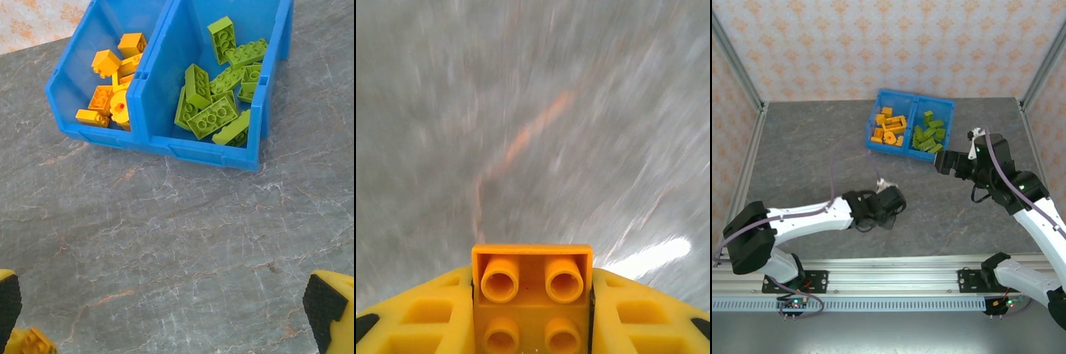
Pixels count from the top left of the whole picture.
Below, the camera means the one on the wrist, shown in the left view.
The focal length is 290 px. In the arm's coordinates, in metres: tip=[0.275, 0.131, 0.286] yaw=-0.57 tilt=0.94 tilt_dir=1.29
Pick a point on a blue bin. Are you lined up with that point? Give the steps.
Blue bin: at (165, 144)
Where the gripper would land if lowered vertically: (247, 300)
Gap right in the image ≈ -0.076 m
Gap up in the image ≈ 0.187 m
Image right, in the arm's axes = (cos(yaw), sin(yaw)) = (cos(-0.57), sin(-0.57)) = (0.842, -0.540)
Image up, in the arm's axes = (-sin(yaw), cos(yaw)) = (0.540, 0.842)
Move = gap right · image right + gap up · image up = -0.076 · (0.842, -0.540) + 0.187 · (0.540, 0.842) = (0.037, 0.198) m
New position = tip + move = (0.275, 0.131) + (0.037, 0.198) = (0.312, 0.329) m
Distance to move = √(0.037² + 0.198²) = 0.201 m
Lined up (within 0.02 m)? 0.201 ≥ 0.02, so no
